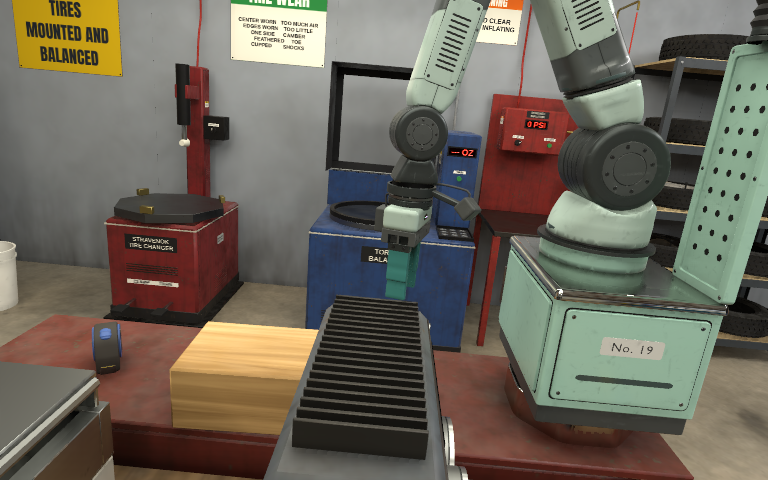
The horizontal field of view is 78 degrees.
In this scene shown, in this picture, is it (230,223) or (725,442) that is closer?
(725,442)

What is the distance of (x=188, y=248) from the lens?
2.713 meters

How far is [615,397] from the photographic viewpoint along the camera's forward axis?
60.6 cm

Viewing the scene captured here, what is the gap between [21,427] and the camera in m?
0.413

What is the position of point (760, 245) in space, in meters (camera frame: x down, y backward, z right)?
(0.036, -3.153, 2.486)

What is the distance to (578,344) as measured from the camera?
58.8 centimetres

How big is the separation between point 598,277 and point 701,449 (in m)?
2.110

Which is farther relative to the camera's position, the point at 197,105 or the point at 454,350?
the point at 197,105

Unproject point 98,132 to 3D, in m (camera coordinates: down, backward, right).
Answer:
(-0.750, -3.332, -1.992)

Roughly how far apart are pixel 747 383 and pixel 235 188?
11.302 ft

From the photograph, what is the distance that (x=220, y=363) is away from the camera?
62.7 cm

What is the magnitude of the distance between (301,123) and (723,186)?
2.946m

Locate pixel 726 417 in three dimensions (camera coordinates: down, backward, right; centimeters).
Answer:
(89.8, -241.7, 173.3)

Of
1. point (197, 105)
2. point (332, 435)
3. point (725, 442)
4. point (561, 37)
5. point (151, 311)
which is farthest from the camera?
point (197, 105)

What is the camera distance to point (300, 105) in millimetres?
3235

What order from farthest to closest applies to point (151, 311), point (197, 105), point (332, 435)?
point (197, 105) → point (151, 311) → point (332, 435)

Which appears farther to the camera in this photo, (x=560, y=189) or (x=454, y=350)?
(x=560, y=189)

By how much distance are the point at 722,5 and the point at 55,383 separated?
385.0 centimetres

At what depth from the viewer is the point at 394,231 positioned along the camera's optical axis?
2.137 feet

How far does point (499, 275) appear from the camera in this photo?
11.518 feet

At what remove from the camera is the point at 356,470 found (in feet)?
0.922

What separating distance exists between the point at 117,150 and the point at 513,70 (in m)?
2.776

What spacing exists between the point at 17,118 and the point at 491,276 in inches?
133.67
